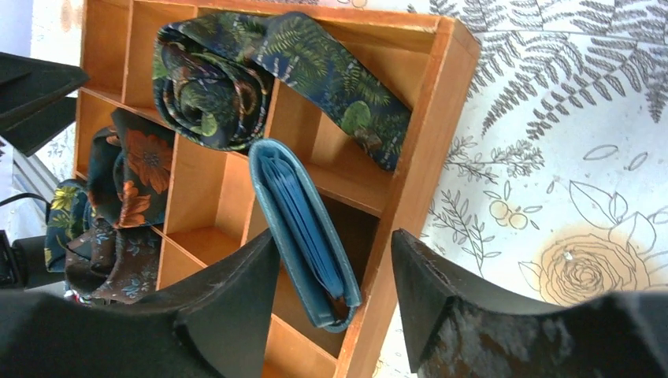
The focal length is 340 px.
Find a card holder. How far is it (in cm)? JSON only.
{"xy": [316, 263], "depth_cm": 13.6}
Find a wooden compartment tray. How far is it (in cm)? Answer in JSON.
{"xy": [409, 35], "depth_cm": 15.8}
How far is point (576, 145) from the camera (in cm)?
15.5
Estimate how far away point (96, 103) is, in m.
0.329
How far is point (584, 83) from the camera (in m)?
0.152
